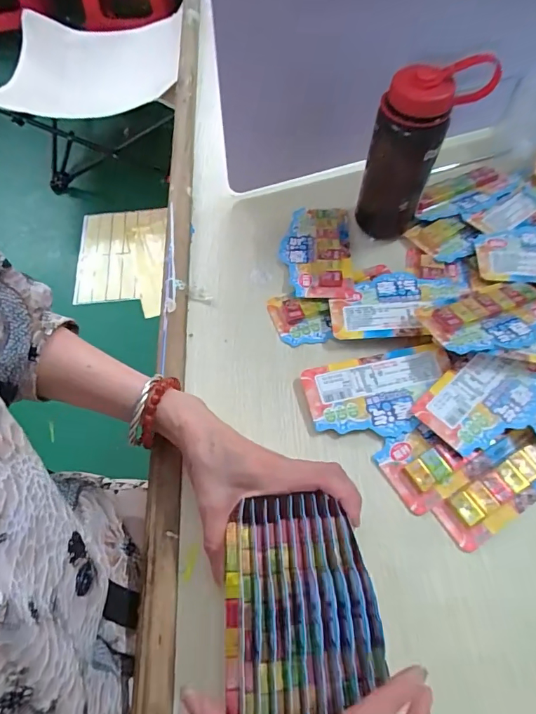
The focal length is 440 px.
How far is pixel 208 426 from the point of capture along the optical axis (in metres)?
0.346

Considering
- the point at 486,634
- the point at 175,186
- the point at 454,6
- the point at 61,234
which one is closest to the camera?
the point at 486,634

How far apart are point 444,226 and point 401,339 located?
160mm

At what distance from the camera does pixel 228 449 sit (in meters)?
0.339

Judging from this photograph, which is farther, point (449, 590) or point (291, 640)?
point (449, 590)

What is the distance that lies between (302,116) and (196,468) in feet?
1.552

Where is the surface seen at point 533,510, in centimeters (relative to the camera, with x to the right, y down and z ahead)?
(22.3, 12.9, 36.9)

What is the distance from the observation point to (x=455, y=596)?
1.156 ft

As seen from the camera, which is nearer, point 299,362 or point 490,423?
point 490,423

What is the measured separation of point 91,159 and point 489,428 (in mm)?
1438

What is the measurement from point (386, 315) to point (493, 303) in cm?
10.1

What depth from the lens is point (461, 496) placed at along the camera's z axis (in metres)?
0.368

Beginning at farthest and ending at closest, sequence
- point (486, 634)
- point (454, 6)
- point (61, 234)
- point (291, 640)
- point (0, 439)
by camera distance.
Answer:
point (61, 234) → point (454, 6) → point (486, 634) → point (291, 640) → point (0, 439)

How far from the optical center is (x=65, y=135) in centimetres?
134.4

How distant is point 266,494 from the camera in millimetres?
324

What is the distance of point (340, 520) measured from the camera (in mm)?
309

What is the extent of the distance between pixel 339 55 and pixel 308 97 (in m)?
0.104

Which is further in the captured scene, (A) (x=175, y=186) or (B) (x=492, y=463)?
(A) (x=175, y=186)

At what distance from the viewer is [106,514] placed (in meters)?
0.387

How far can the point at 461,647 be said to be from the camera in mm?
341

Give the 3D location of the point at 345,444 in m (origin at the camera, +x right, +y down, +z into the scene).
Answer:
(0.070, 0.079, 0.397)

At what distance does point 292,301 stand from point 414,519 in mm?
238

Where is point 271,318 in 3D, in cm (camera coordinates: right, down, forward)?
(0.4, -4.1, 46.0)
